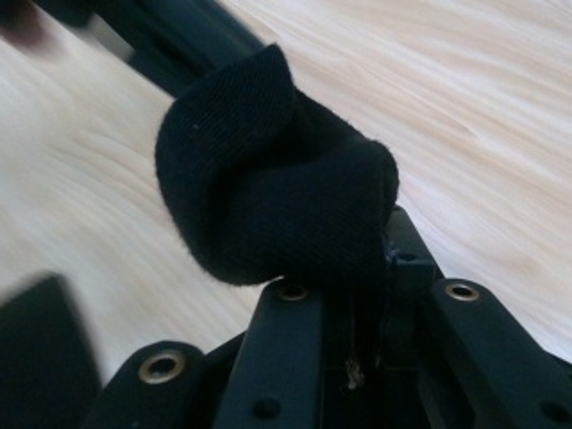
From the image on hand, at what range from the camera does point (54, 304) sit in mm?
220

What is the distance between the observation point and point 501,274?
0.19m

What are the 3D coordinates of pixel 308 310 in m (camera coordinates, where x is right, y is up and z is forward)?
(0.004, -0.018, 0.074)

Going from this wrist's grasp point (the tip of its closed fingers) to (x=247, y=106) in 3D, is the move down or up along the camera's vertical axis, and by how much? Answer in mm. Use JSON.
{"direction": "up", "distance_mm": 29}

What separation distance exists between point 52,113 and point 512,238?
0.33 meters

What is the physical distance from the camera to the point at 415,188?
22.8 cm

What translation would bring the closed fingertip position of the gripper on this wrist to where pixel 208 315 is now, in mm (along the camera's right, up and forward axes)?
(-58, -46, 95)

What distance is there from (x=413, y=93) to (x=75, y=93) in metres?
0.26

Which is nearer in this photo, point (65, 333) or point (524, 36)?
point (65, 333)

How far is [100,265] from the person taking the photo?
23.2cm

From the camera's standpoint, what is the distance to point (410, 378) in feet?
0.28

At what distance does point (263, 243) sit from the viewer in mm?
82

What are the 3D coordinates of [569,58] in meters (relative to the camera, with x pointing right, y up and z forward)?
(0.207, 0.115, 0.266)

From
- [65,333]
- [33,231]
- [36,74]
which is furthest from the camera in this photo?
[36,74]

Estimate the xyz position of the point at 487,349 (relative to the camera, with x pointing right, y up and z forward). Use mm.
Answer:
(31, -21, 58)

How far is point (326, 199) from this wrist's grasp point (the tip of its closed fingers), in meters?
0.03

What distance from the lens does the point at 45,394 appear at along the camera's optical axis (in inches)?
7.61

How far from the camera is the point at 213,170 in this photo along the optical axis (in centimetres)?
8.3

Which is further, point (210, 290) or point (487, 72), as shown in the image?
point (487, 72)

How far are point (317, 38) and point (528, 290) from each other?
0.793 feet

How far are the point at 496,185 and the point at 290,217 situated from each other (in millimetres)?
188

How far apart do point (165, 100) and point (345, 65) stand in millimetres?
139

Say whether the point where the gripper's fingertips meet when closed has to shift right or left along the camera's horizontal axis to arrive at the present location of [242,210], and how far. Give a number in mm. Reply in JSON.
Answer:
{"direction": "left", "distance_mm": 27}

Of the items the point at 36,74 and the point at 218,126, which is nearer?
the point at 218,126

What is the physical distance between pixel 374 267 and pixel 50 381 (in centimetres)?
19.0

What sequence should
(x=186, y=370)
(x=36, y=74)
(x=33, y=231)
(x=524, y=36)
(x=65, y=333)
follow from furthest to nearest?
(x=36, y=74) → (x=524, y=36) → (x=33, y=231) → (x=65, y=333) → (x=186, y=370)

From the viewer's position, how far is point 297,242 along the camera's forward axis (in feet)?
0.26
